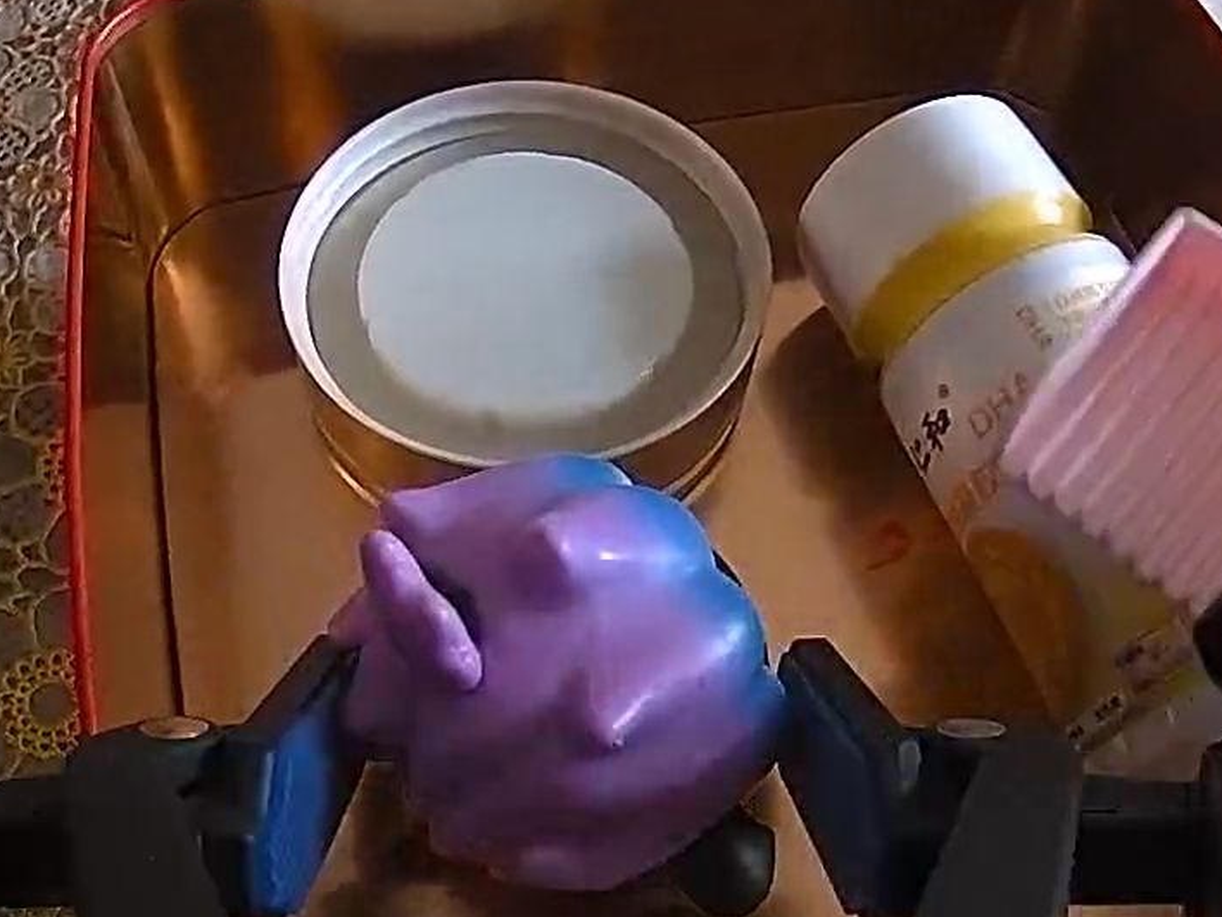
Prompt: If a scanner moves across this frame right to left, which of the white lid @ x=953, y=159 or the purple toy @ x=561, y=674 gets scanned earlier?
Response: The white lid.

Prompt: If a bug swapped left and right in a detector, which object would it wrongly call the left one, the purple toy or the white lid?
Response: The white lid.

